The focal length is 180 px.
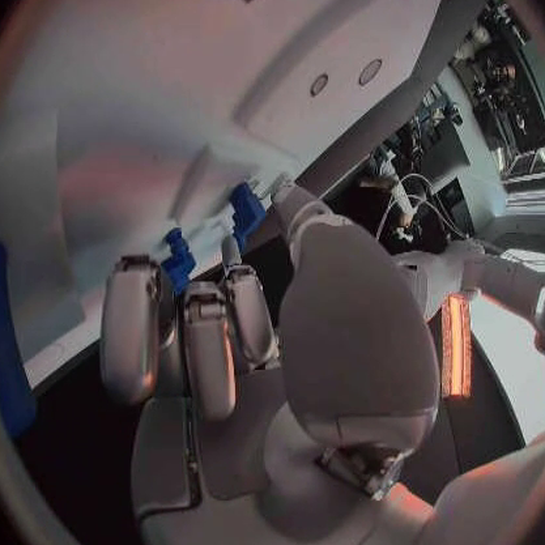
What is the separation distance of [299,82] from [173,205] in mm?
90

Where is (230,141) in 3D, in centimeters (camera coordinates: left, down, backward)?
(2.3, -5.5, -8.2)

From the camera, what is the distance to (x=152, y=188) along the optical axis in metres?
0.072

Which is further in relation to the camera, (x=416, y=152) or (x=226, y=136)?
(x=416, y=152)

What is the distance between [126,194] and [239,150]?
0.208 ft

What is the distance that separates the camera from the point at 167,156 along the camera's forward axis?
2.51 inches

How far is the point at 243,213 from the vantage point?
118 millimetres

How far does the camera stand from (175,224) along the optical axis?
11.5cm

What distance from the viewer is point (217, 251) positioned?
9.97 inches

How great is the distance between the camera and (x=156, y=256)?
0.419 feet

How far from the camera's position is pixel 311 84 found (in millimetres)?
70

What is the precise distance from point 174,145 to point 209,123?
0.017 meters

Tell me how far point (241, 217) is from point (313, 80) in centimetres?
8.2

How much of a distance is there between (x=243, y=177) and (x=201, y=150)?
4.4 cm

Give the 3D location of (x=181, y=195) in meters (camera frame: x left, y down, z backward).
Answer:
(0.054, -0.036, -0.092)

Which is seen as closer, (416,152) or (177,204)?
(177,204)

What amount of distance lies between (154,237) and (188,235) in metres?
0.040

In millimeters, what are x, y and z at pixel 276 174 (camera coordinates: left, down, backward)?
(-3, -72, -153)

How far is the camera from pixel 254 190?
5.73 inches

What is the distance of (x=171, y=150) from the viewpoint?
63mm

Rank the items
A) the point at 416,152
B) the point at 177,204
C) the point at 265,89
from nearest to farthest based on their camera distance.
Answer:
the point at 265,89, the point at 177,204, the point at 416,152

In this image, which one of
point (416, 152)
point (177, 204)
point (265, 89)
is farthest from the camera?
point (416, 152)
